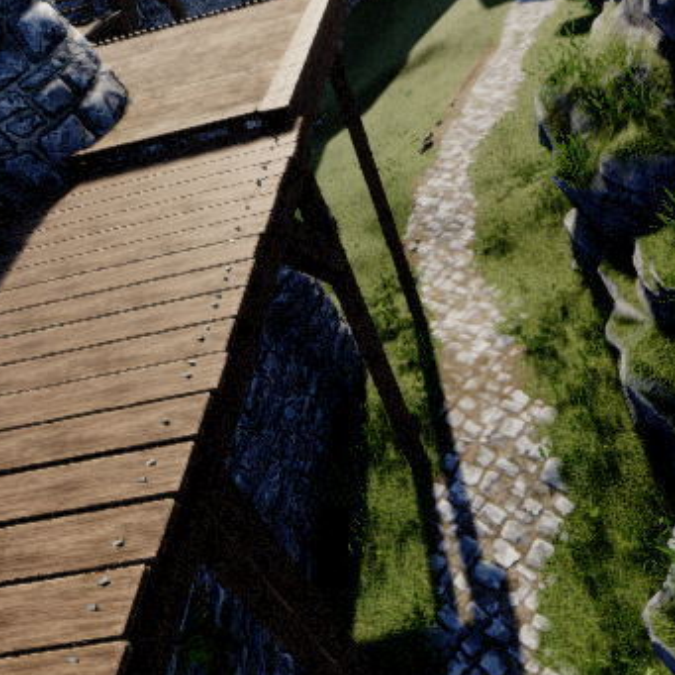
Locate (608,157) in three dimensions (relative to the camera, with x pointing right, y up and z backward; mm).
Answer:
(3906, 2593, -8487)

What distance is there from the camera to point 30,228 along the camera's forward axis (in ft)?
20.3

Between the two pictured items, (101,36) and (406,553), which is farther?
(101,36)

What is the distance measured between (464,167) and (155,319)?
1319 cm

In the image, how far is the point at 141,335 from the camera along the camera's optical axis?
4.25 metres

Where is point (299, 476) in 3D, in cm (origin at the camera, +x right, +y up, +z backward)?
(-46, -200, -952)

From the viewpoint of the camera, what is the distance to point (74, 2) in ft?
55.8

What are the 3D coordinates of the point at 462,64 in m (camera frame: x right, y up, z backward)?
(5.03, 10.83, -24.24)

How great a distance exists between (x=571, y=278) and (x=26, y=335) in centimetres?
931

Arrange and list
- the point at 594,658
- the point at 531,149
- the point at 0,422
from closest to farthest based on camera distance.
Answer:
the point at 0,422 → the point at 594,658 → the point at 531,149

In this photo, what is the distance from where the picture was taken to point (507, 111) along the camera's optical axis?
17.6 meters

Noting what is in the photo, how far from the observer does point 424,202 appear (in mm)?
15706

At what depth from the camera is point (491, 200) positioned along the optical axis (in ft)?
47.1

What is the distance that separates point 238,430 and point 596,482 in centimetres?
491

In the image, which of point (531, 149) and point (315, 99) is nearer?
point (315, 99)

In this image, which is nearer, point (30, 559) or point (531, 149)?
point (30, 559)

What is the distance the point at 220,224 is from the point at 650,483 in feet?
21.3

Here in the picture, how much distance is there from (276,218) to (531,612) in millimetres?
5855

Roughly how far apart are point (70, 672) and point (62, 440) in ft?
4.51

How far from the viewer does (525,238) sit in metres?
13.0

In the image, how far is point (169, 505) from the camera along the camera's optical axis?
3071mm

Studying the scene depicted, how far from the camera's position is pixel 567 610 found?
299 inches

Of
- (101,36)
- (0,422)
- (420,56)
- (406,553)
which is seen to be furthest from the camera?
(420,56)
